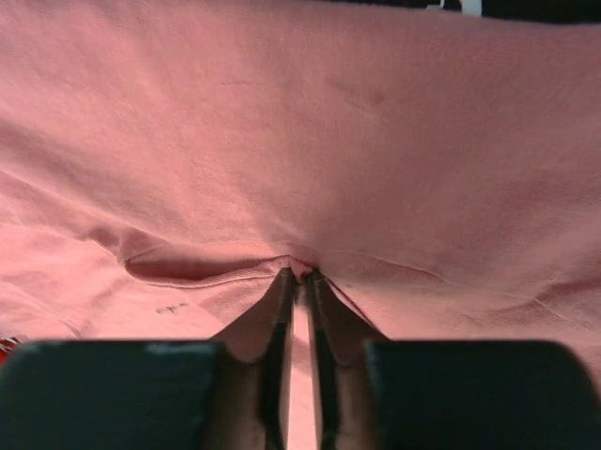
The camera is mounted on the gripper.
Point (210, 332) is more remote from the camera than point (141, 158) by 9 cm.
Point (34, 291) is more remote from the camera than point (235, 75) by 18 cm.
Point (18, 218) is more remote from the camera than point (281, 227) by 5 cm.
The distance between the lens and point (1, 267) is 26 cm.
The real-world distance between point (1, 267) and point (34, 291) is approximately 3 cm.
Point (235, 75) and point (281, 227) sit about 6 cm from each other.
